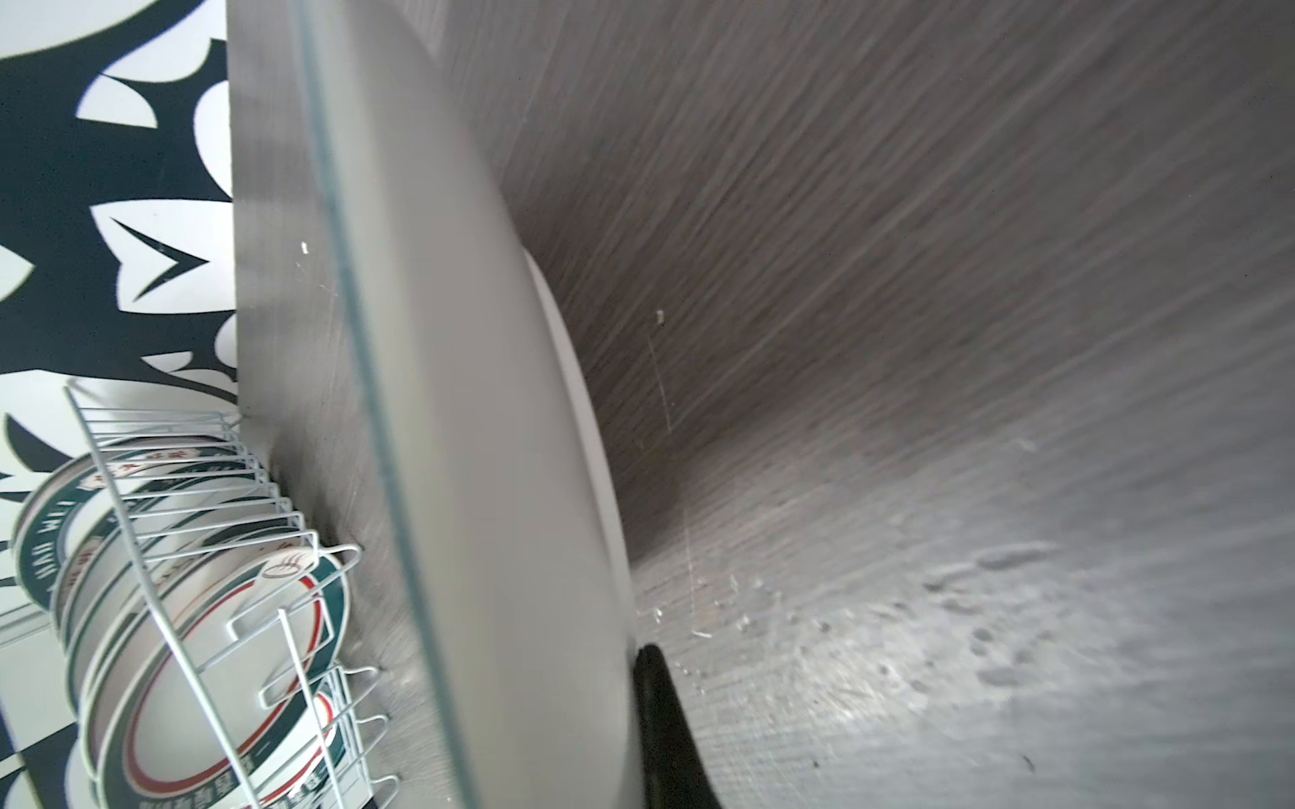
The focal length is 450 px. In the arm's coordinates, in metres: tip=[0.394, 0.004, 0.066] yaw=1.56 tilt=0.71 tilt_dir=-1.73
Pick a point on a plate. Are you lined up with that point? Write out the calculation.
Plate: at (159, 760)
Where the gripper would land if lowered vertically: (747, 540)
Offset right in the image: about -0.316 m
Offset up in the image: about -0.230 m
Image right, in the arm's axes = (cos(yaw), sin(yaw)) = (cos(1.56), sin(1.56)) = (0.011, 1.000)
Image up, in the arm's axes = (-sin(yaw), cos(yaw)) = (-1.000, 0.011)
Move = offset right * image right + offset up * image up = -0.316 * (0.011, 1.000) + (-0.230) * (-1.000, 0.011) = (0.227, -0.319) m
New position = tip + move = (0.394, 0.004) + (0.227, -0.319) = (0.621, -0.315) m
Distance to move = sqrt(0.227^2 + (-0.319)^2) = 0.392 m
Lined up (within 0.02 m)? 0.392 >= 0.02, so no
